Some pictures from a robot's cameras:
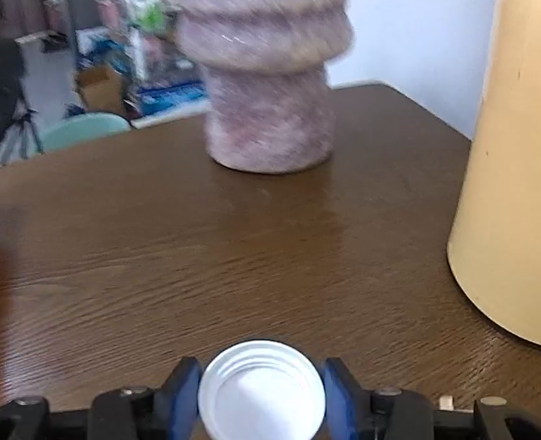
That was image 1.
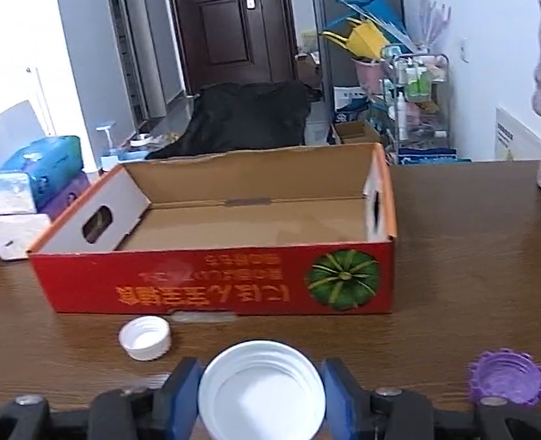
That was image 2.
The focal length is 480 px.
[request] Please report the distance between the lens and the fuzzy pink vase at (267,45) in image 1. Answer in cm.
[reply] Maybe 31.7 cm.
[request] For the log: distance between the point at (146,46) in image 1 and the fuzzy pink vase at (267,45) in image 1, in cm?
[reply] Roughly 164.6 cm.
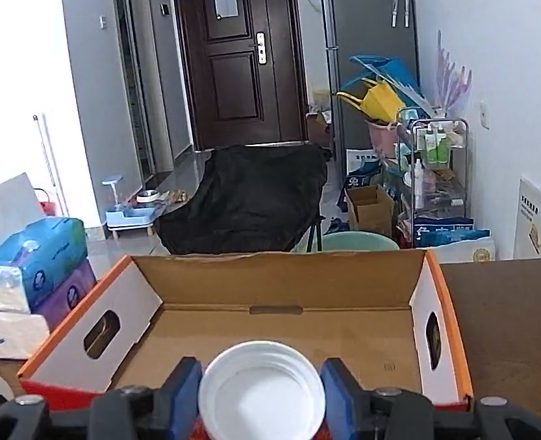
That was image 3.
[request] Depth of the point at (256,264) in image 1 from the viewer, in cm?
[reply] That's 31.4 cm.
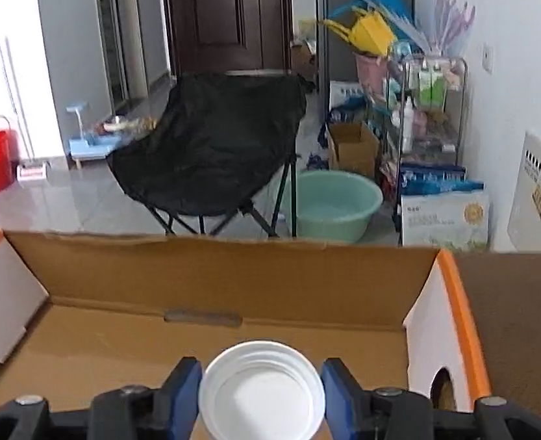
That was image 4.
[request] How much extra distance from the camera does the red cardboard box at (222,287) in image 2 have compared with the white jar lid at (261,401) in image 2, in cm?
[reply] The red cardboard box at (222,287) in image 2 sits 26.2 cm further back.
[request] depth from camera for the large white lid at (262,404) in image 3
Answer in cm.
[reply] I'd estimate 13.1 cm.
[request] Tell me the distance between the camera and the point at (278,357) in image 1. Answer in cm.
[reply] The camera is 13.6 cm from the point at (278,357) in image 1.
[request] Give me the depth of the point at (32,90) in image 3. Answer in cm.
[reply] It's about 252.5 cm away.
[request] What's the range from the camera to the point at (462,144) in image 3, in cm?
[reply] 185.7 cm or so.
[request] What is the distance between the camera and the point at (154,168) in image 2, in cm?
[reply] 60.1 cm from the camera.
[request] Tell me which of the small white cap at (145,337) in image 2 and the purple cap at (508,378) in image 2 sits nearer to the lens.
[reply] The purple cap is closest.
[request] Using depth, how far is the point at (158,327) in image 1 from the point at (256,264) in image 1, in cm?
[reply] Somewhere around 7.6 cm.
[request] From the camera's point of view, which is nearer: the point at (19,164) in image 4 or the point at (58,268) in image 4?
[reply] The nearer one is the point at (58,268) in image 4.
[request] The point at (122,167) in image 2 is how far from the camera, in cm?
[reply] The point at (122,167) in image 2 sits about 60.3 cm away.
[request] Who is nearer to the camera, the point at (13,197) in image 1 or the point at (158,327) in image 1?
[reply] The closer one is the point at (158,327) in image 1.
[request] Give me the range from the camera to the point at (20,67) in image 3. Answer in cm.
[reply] It's 247.8 cm away.
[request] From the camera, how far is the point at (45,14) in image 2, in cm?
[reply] I'd estimate 242.0 cm.
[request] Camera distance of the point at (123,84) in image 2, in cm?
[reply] I'd say 338.8 cm.
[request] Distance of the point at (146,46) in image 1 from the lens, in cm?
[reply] Roughly 178.4 cm.
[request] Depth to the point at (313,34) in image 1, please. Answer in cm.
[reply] 32.2 cm or so.
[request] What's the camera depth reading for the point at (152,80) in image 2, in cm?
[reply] It's roughly 394.7 cm from the lens.
